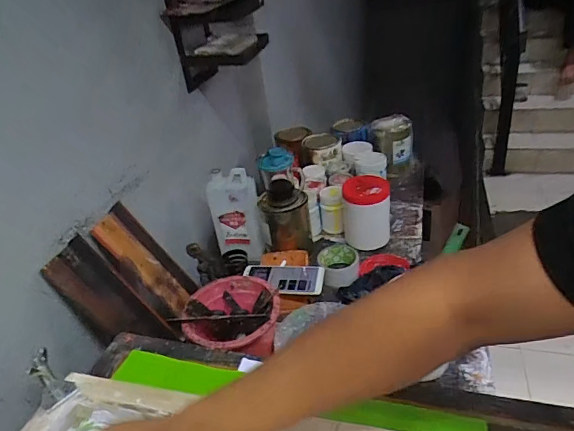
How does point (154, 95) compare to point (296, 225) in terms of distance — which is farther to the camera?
point (154, 95)

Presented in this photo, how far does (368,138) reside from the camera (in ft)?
3.995

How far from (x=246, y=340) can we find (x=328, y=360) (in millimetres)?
312

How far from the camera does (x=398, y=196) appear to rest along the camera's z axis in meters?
1.121

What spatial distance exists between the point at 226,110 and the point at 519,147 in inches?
76.80

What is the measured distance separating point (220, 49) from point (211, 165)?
17.98 inches

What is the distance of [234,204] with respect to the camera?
0.910 metres

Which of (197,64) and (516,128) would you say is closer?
(197,64)

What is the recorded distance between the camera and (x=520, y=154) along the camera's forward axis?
93.27 inches

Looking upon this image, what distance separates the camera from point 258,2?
105.2cm

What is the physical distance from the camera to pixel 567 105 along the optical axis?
91.07 inches

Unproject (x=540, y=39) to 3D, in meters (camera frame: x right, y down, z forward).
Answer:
(1.195, -0.828, 2.026)

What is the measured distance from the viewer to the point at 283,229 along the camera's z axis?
0.942m

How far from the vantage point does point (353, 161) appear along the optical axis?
3.619 feet

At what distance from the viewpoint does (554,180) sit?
2515mm

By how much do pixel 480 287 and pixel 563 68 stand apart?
2.576 meters

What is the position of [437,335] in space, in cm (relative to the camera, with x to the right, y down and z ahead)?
(10.5, 8.4, 30.1)

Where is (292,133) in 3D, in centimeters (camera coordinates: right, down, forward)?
(1.5, -23.3, 121.9)

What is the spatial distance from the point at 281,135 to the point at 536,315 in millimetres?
1021

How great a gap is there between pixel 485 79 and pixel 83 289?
231.0 centimetres

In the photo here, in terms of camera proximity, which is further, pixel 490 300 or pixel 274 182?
pixel 274 182

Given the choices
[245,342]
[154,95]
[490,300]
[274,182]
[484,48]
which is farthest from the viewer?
[484,48]

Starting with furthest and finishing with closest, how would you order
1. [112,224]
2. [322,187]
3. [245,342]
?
[322,187] > [112,224] > [245,342]
